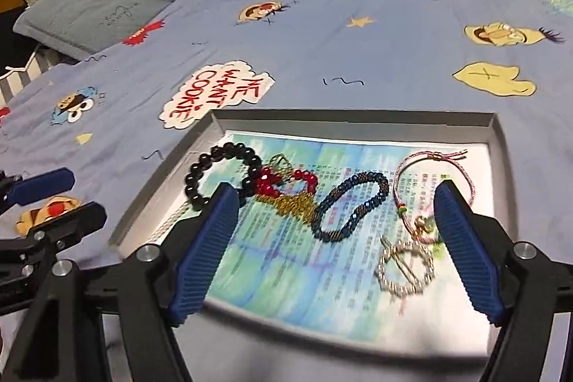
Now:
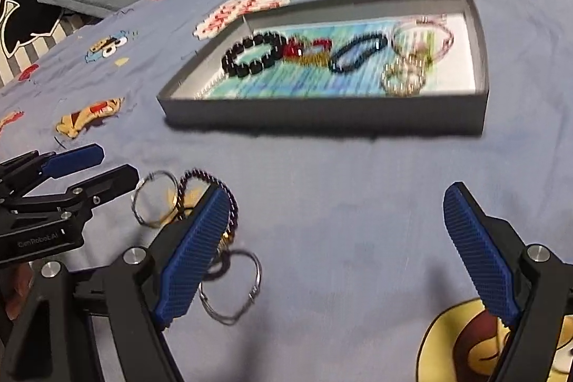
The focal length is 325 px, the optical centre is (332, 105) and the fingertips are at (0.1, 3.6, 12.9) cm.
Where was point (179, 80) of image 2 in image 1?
[133, 214]
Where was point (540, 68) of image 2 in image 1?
out of view
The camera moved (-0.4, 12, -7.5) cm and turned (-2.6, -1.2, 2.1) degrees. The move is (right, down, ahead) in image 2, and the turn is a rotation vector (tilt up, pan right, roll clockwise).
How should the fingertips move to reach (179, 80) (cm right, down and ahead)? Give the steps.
Match in image 1: (133, 214)
Lens distortion: too large to triangulate
Estimated depth ≈ 32.5 cm
Right of the camera ≈ -16.7 cm
Down from the camera ≈ -2.8 cm
Offset = (right, down, depth) − fingertips = (-16.7, -2.8, 32.5) − (0.1, 3.6, 12.9) = (-16.8, -6.4, 19.6) cm
Between the fingers? no
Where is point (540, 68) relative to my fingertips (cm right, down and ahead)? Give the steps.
Match in image 1: out of view, so can't triangulate
Estimated depth ≈ 24.2 cm
Right of the camera ≈ 18.3 cm
Down from the camera ≈ -3.3 cm
Offset = (right, down, depth) − fingertips = (18.3, -3.3, 24.2) − (0.1, 3.6, 12.9) = (18.2, -6.9, 11.3) cm
Between the fingers? no
